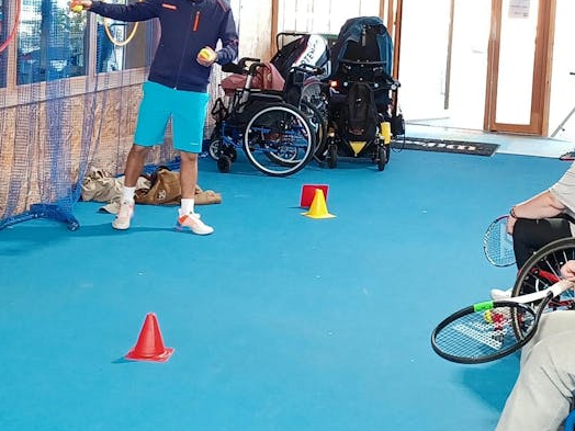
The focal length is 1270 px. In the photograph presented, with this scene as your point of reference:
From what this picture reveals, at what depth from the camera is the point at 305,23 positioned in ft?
39.3

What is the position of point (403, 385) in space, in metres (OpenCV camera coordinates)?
(0.42, 0.62, 4.65)

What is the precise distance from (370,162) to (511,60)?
2.90m

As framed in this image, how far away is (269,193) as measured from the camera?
8.49m

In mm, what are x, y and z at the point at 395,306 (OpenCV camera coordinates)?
(487, 410, 5726)

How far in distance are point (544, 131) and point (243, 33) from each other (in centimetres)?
312

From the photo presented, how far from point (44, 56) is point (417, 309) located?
2.73 meters

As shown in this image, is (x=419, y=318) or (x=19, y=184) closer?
(x=419, y=318)

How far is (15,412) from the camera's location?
420cm

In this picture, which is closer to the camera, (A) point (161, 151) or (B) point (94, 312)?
(B) point (94, 312)

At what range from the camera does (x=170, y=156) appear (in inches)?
372

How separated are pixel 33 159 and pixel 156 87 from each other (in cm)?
81

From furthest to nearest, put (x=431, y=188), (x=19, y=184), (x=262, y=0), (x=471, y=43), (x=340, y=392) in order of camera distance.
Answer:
(x=471, y=43)
(x=262, y=0)
(x=431, y=188)
(x=19, y=184)
(x=340, y=392)

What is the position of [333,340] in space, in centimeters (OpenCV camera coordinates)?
(18, 51, 516)

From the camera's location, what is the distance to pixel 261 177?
9.14 m

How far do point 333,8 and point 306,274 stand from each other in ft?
20.6

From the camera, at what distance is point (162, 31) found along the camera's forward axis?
7169mm

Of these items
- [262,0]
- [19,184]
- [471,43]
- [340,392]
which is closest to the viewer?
[340,392]

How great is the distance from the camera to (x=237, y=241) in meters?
6.95

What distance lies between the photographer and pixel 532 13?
11.9 metres

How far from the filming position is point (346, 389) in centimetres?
457

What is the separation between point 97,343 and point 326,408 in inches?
42.9

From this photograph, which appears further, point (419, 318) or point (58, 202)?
point (58, 202)
